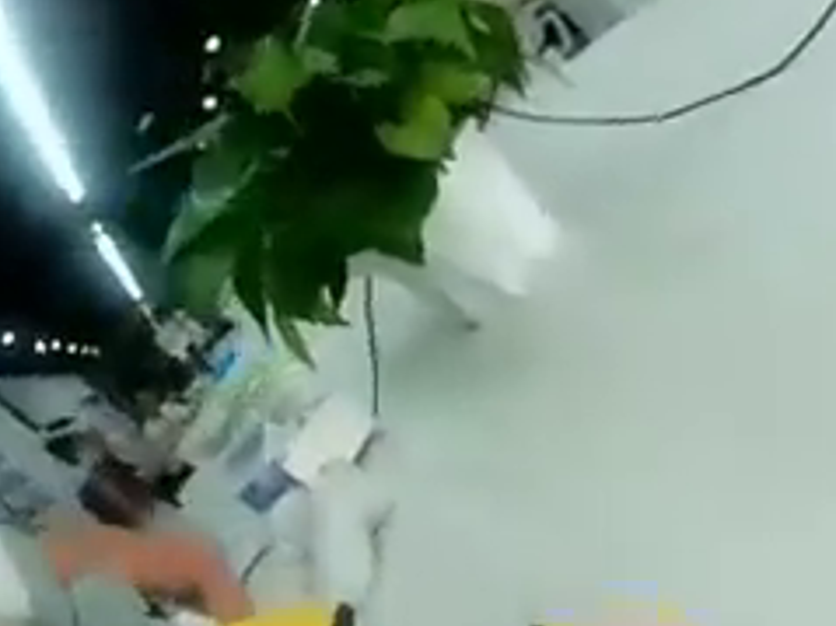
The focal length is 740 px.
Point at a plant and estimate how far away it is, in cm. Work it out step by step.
Position in the image: (320, 155)
Opposite edges: (242, 56), (431, 207)
Apparent size = √((431 - 242)² + (207 - 56)²) = 242 px
Real size ≈ 18.1 cm
Depth = focal length × real size / apparent size = 740 × 18.1 / 242 = 55.3 cm
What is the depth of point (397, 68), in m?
0.49
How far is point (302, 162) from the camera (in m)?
0.53
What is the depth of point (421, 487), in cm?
51.1
